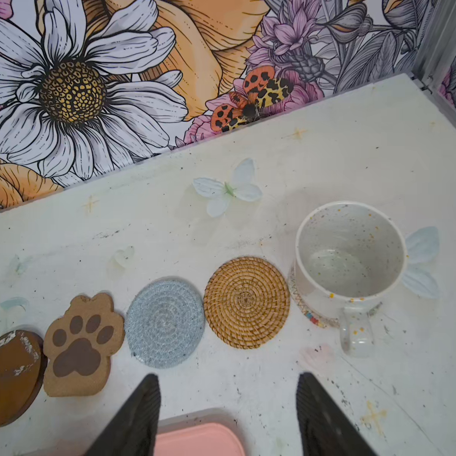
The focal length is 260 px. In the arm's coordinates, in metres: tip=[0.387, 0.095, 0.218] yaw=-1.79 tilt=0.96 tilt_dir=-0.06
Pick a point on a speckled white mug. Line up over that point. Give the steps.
Speckled white mug: at (350, 241)
Going straight down, the gripper lands at: (271, 382)
Offset right in the picture ≈ 0.099 m
Offset up in the picture ≈ 0.131 m
Picture right, in the arm's axes = (cos(yaw), sin(yaw)) = (cos(-1.79), sin(-1.79)) = (-0.217, -0.976)
Picture up, in the arm's axes = (-sin(yaw), cos(yaw)) = (0.976, -0.217)
Move = offset right × picture right + offset up × picture up = 0.099 × (-0.217, -0.976) + 0.131 × (0.976, -0.217) = (0.106, -0.125) m
Goal = tip + move = (0.387, 0.095) + (0.106, -0.125) = (0.493, -0.030) m
Length of the move = √(0.106² + (-0.125)²) = 0.164 m
Lined up to begin with (within 0.02 m)? 0.164 ≥ 0.02, so no
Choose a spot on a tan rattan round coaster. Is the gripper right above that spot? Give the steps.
Tan rattan round coaster: at (246, 293)
Going straight down, the gripper lands at: (271, 382)
Offset right in the picture ≈ -0.025 m
Offset up in the picture ≈ 0.092 m
Picture right, in the arm's axes = (cos(yaw), sin(yaw)) = (cos(-1.79), sin(-1.79)) = (-0.217, -0.976)
Picture up, in the arm's axes = (-sin(yaw), cos(yaw)) = (0.976, -0.217)
Move = offset right × picture right + offset up × picture up = -0.025 × (-0.217, -0.976) + 0.092 × (0.976, -0.217) = (0.095, 0.004) m
Goal = tip + move = (0.387, 0.095) + (0.095, 0.004) = (0.482, 0.099) m
Length of the move = √(0.095² + 0.004²) = 0.095 m
Lined up (within 0.02 m)? 0.095 ≥ 0.02, so no
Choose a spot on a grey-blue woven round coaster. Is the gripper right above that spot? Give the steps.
Grey-blue woven round coaster: at (165, 315)
Going straight down, the gripper lands at: (271, 382)
Offset right in the picture ≈ -0.129 m
Offset up in the picture ≈ 0.070 m
Picture right, in the arm's axes = (cos(yaw), sin(yaw)) = (cos(-1.79), sin(-1.79)) = (-0.217, -0.976)
Picture up, in the arm's axes = (-sin(yaw), cos(yaw)) = (0.976, -0.217)
Move = offset right × picture right + offset up × picture up = -0.129 × (-0.217, -0.976) + 0.070 × (0.976, -0.217) = (0.096, 0.111) m
Goal = tip + move = (0.387, 0.095) + (0.096, 0.111) = (0.483, 0.206) m
Length of the move = √(0.096² + 0.111²) = 0.147 m
Lined up (within 0.02 m)? 0.147 ≥ 0.02, so no
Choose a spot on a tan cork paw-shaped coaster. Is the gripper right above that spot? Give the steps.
Tan cork paw-shaped coaster: at (84, 336)
Going straight down, the gripper lands at: (271, 382)
Offset right in the picture ≈ -0.240 m
Offset up in the picture ≈ 0.049 m
Picture right, in the arm's axes = (cos(yaw), sin(yaw)) = (cos(-1.79), sin(-1.79)) = (-0.217, -0.976)
Picture up, in the arm's axes = (-sin(yaw), cos(yaw)) = (0.976, -0.217)
Move = offset right × picture right + offset up × picture up = -0.240 × (-0.217, -0.976) + 0.049 × (0.976, -0.217) = (0.100, 0.224) m
Goal = tip + move = (0.387, 0.095) + (0.100, 0.224) = (0.487, 0.319) m
Length of the move = √(0.100² + 0.224²) = 0.245 m
Lined up (within 0.02 m)? 0.245 ≥ 0.02, so no
